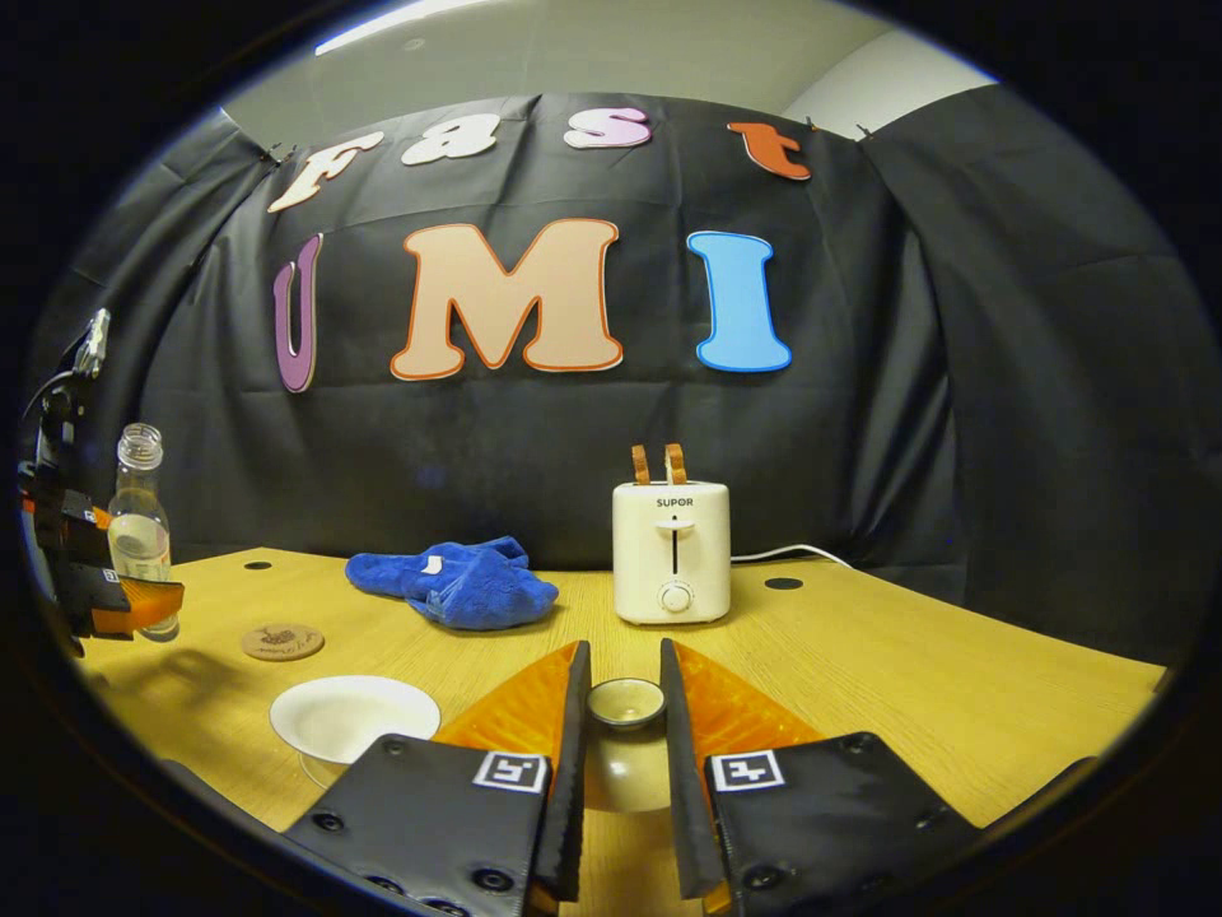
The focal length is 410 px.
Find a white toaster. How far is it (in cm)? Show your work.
Location: (671, 517)
Edges: (612, 552), (730, 552)
Size in pixels = 730 − 612 = 118 px
Real size ≈ 13.0 cm
Distance from the camera = focal length × real size / size in pixels = 410 × 13.0 / 118 = 45.2 cm
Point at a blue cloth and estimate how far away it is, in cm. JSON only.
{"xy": [484, 594], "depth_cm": 40.5}
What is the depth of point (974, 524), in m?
0.488
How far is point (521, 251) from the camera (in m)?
0.597
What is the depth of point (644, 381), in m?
0.649
